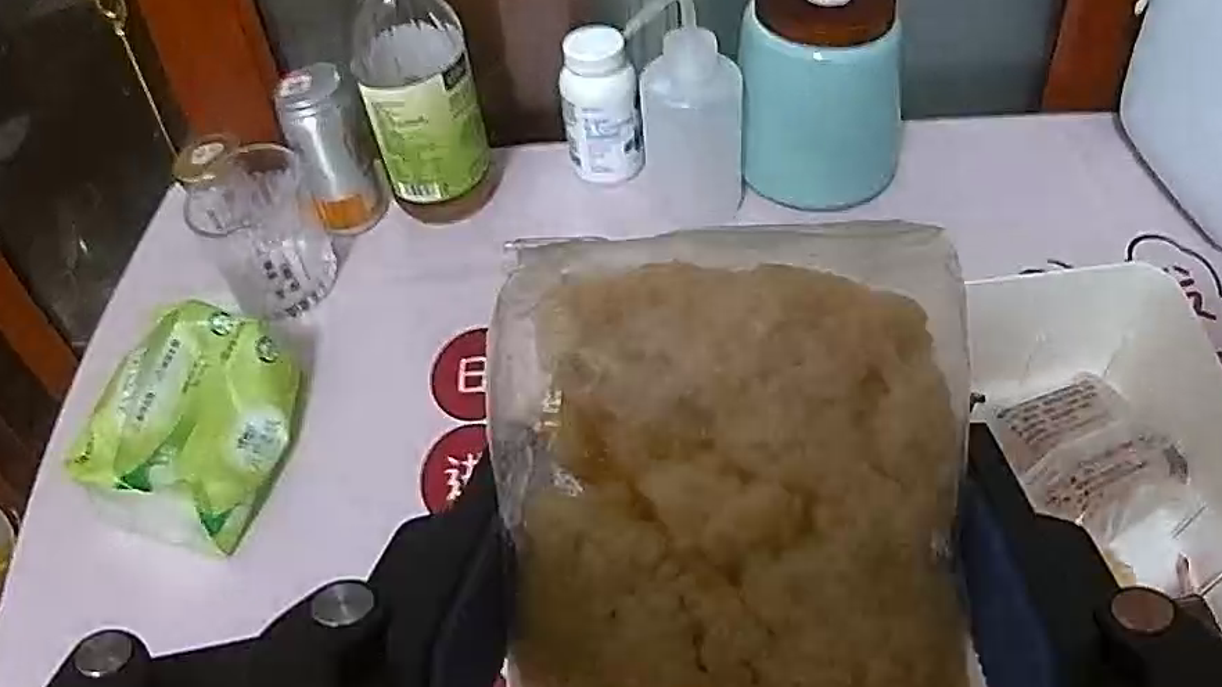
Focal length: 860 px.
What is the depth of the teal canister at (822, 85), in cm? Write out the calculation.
Physical size: about 9.3 cm
Endpoints: (745, 87), (900, 84)
Apparent size = sqrt((900 - 745)^2 + (87 - 84)^2) = 155 px
Distance from the camera = focal length * physical size / apparent size = 860 * 9.3 / 155 = 51.6 cm
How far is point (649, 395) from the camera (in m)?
0.089
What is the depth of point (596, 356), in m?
0.089
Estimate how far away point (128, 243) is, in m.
0.694
